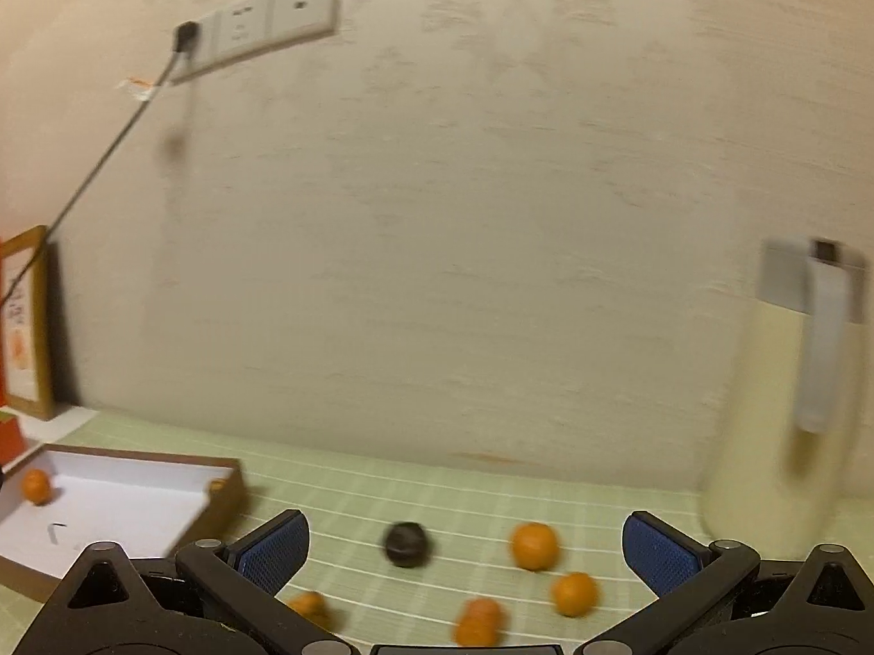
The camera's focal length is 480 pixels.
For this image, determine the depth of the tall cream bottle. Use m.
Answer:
0.310 meters
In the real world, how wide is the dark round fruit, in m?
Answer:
0.042 meters
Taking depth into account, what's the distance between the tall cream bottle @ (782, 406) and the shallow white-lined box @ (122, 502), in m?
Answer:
0.648 meters
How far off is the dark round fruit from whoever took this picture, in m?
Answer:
0.372 meters
